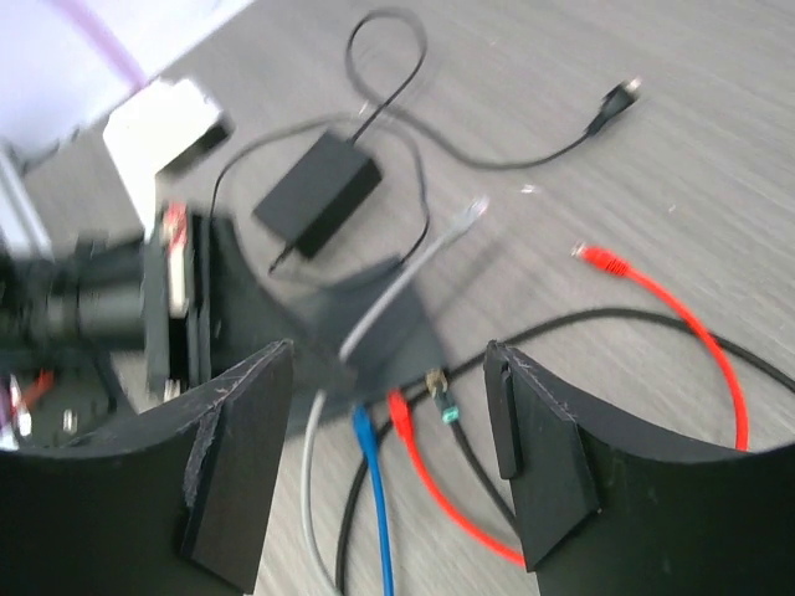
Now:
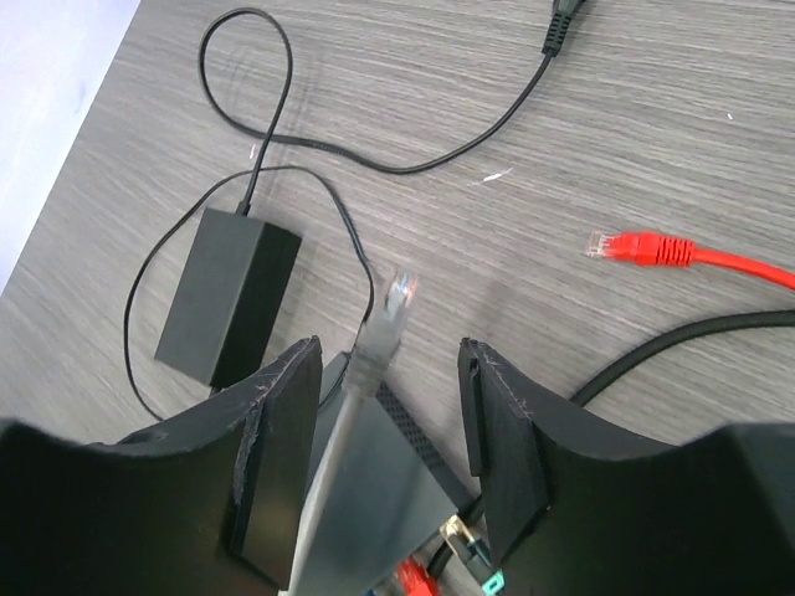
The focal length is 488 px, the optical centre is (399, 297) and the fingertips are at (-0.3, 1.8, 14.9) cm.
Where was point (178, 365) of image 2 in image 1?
[270, 223]
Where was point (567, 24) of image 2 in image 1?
[604, 121]
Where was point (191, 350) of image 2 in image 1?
[285, 217]
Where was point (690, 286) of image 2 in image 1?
[619, 288]
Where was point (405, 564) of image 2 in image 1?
[394, 391]
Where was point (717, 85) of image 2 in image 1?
[670, 190]
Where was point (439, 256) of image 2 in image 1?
[477, 224]
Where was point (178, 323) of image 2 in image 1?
[280, 196]
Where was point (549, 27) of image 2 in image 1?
[593, 119]
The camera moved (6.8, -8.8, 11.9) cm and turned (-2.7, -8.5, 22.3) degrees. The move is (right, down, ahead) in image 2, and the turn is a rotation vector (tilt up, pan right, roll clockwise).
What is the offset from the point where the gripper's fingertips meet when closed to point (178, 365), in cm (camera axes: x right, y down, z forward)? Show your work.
Match in image 1: (270, 223)
Lens distortion: small
With the camera's turn undone = (270, 223) rotated by (2.7, 8.5, -22.3) degrees = (321, 242)
Shift in x = 321 - 178 = 143 px
Pixels from centre = 321 - 399 = -78 px
Depth = (focal length * move right - pixels from centre * move ahead) / shift = (488 * 6.8 - (-78) * 11.9) / 143 = (3318.4 - (-928.2)) / 143 = 4246.6 / 143 = 29.7 cm
Right of the camera ~ -13.6 cm
Down from the camera ~ 4.2 cm
From the fingertips = (right, down, depth) - fingertips = (-13.6, 4.2, 29.7) - (-0.3, 1.8, 14.9) = (-13.3, 2.4, 14.8) cm
If I closed now, would that point be between the fingertips? no
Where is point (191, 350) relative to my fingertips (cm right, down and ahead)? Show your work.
Match in image 1: (285, 217)
Lens distortion: small
With the camera's turn undone = (285, 217) rotated by (2.7, 8.5, -22.3) degrees = (332, 231)
Shift in x = 332 - 191 = 141 px
Pixels from centre = 332 - 399 = -67 px
Depth = (focal length * move right - pixels from centre * move ahead) / shift = (488 * 6.8 - (-67) * 11.9) / 141 = (3318.4 - (-797.3)) / 141 = 4115.7 / 141 = 29.2 cm
Right of the camera = (x - centre x) * depth / focal length = (191 - 399) * 29.2 / 488 = -12.4 cm
Down from the camera = (y - centre y) * depth / focal length = (350 - 297) * 29.2 / 488 = 3.2 cm
From the fingertips = (right, down, depth) - fingertips = (-12.4, 3.2, 29.2) - (-0.3, 1.8, 14.9) = (-12.1, 1.4, 14.3) cm
If I closed now, would that point be between the fingertips? no
